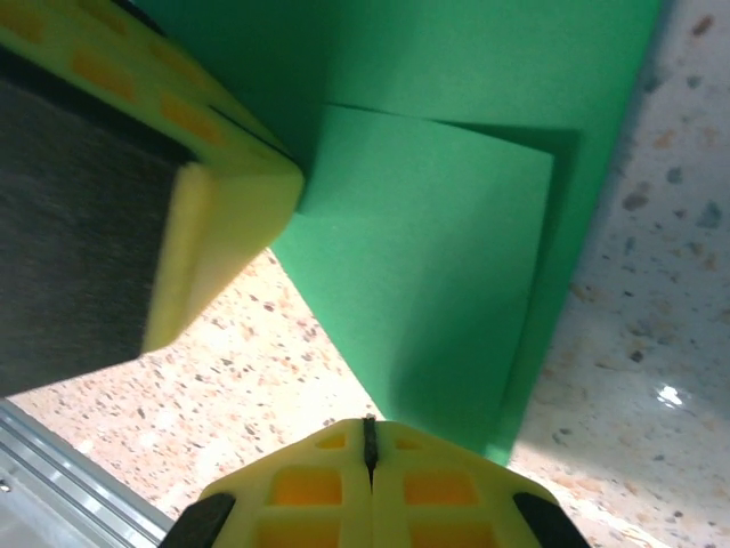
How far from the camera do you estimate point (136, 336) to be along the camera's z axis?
2.64 inches

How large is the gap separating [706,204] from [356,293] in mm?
62

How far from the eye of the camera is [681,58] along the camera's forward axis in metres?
0.058

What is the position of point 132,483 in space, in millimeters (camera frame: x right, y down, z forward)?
(-109, 96, 206)

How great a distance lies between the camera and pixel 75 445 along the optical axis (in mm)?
221

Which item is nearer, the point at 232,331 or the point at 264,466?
the point at 264,466

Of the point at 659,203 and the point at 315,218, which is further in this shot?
the point at 315,218

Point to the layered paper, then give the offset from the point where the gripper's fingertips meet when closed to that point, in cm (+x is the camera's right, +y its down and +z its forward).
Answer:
(455, 228), offset (1.4, -4.3, -1.4)

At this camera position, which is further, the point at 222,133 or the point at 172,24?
the point at 172,24

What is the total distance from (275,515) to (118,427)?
6.43 inches

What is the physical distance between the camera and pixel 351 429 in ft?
0.274

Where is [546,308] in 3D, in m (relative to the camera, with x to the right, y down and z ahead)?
(0.032, 0.005, 0.079)

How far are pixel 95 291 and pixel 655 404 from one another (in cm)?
9.1

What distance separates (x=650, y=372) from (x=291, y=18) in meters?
0.088

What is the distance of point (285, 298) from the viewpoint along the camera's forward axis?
4.32 inches

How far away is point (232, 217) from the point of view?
0.216 ft

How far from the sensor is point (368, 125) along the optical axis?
8.0 centimetres

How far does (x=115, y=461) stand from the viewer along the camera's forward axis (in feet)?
0.671
